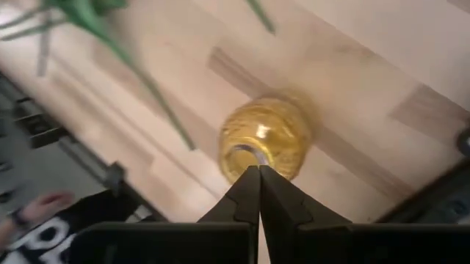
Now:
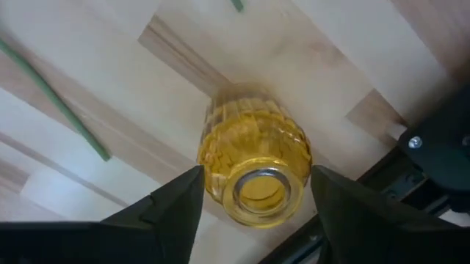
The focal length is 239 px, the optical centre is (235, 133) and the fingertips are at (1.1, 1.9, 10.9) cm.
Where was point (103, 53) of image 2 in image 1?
[187, 77]
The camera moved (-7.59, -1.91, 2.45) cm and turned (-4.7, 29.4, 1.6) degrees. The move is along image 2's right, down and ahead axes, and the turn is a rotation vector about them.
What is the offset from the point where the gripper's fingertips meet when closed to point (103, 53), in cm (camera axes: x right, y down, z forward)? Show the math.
Match in image 1: (187, 77)
Lens distortion: small
With the camera's turn undone = (187, 77) rotated by (4.7, -29.4, -1.6) degrees = (22, 39)
Parallax in x = 22 - 103 = -81 px
Pixels from centre = 22 - 235 = -213 px
Depth = (focal length * move right - pixels from centre * move ahead) / parallax = (239 * (-7.59) - (-213) * 2.45) / (-81) = (-1814.01 - (-521.85)) / (-81) = -1292.16 / (-81) = 16.0 cm
Right of the camera = (x - centre x) * depth / focal length = (103 - 235) * 16.0 / 239 = -8.8 cm
Down from the camera = (y - centre y) * depth / focal length = (53 - 133) * 16.0 / 239 = -5.4 cm
Offset = (right, down, depth) - fingertips = (-8.8, -5.4, 16.0) - (1.1, 1.9, 10.9) = (-9.9, -7.3, 5.1) cm
Would closing now pinch that exact spot? no
